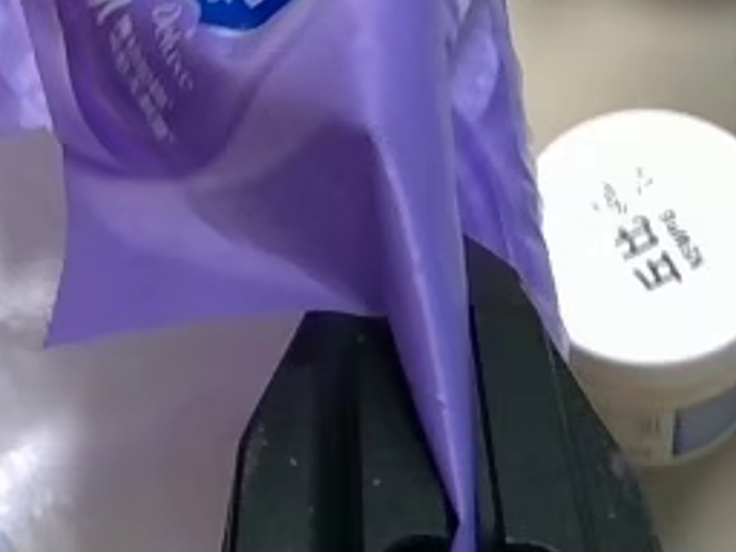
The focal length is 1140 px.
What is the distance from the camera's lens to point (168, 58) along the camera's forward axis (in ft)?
0.37

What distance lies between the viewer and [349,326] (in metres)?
0.09

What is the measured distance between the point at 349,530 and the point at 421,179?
2.8 centimetres

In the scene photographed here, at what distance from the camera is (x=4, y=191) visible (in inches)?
5.29

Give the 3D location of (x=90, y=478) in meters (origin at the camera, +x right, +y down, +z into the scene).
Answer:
(-0.030, 0.022, 0.122)

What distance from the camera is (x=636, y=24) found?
340 millimetres

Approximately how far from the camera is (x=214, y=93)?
107 millimetres

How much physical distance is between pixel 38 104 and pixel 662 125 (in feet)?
0.44

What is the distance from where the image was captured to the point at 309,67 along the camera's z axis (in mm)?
97

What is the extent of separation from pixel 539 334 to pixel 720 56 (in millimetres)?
267

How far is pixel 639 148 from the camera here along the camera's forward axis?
22.2 centimetres

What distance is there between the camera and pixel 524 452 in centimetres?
7.6

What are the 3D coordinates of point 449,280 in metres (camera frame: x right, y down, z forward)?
(0.006, 0.000, 0.084)

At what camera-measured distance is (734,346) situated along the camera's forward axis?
0.21 meters

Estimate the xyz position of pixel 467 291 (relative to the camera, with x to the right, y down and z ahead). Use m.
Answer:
(0.008, 0.001, 0.091)

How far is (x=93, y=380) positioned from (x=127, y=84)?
0.107 feet

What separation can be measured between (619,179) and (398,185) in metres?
0.14
